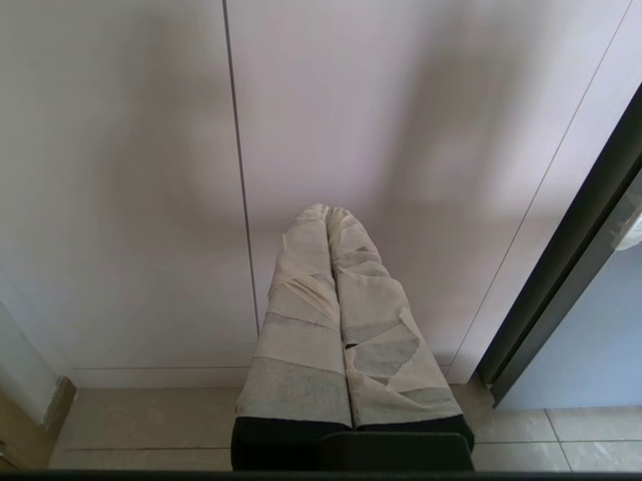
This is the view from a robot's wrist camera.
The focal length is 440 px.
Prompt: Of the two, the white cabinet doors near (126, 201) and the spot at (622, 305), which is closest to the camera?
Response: The white cabinet doors near (126, 201)

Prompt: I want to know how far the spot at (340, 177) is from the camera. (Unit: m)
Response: Roughly 0.669 m

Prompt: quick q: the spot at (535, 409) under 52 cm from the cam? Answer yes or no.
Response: No

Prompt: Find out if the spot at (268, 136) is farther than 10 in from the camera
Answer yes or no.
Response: Yes

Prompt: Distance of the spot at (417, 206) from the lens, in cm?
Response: Roughly 72.3 cm

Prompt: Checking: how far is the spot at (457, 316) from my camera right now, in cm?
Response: Roughly 95.8 cm

